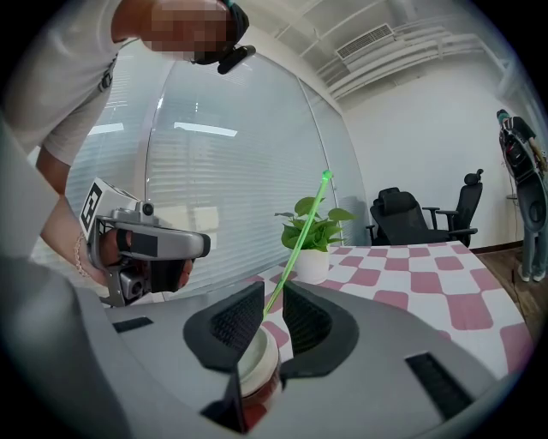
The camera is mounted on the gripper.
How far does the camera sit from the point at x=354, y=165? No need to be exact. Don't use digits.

one hundred forty-three centimetres

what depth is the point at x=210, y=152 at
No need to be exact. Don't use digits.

forty-two centimetres

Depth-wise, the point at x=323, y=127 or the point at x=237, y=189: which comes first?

the point at x=237, y=189

